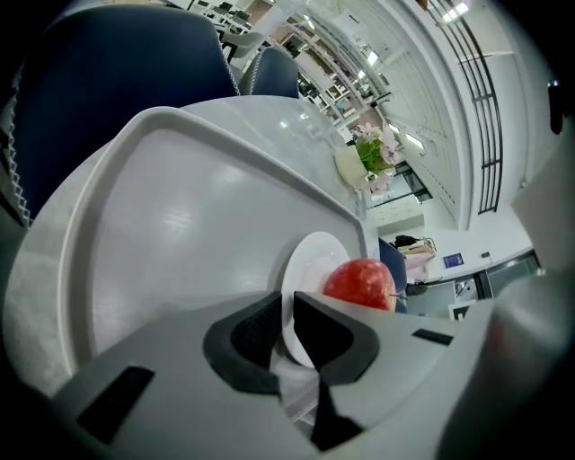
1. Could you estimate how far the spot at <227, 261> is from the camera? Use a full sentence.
The spot at <227, 261> sits 94 millimeters from the camera.
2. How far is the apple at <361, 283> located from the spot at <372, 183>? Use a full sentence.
The straight-line distance between the apple at <361, 283> and the spot at <372, 183> is 368 millimeters.
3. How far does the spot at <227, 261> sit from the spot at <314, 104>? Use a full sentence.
The 3D distance between the spot at <314, 104> and the spot at <227, 261> comes to 811 millimeters.
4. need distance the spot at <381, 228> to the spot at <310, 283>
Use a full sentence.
Going straight from the spot at <381, 228> to the spot at <310, 283> covers 4312 millimeters.
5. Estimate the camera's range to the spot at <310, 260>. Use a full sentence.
As far as I can tell, the spot at <310, 260> is 134 millimeters from the camera.
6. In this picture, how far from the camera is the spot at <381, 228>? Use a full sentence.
From where the picture was taken, the spot at <381, 228> is about 3483 millimeters away.
